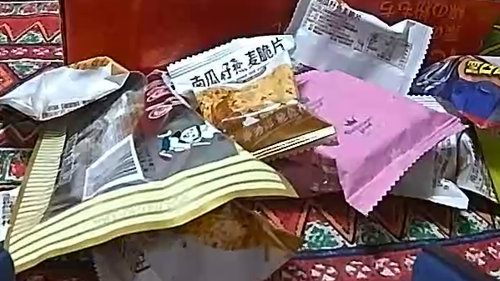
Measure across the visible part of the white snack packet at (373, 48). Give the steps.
Actual size ≈ 7.9 cm
Edge pixels: (293, 16), (419, 67)
Apparent size = √((419 − 293)² + (67 − 16)²) = 136 px
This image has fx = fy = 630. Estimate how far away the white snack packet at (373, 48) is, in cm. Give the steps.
Distance from the camera = focal length × actual size ÷ apparent size = 630 × 7.9 ÷ 136 = 36.6 cm
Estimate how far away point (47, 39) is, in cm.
42.9
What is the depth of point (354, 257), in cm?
25.9
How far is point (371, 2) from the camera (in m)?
0.35
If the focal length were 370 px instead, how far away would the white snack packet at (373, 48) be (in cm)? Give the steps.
Distance from the camera = focal length × actual size ÷ apparent size = 370 × 7.9 ÷ 136 = 21.5 cm
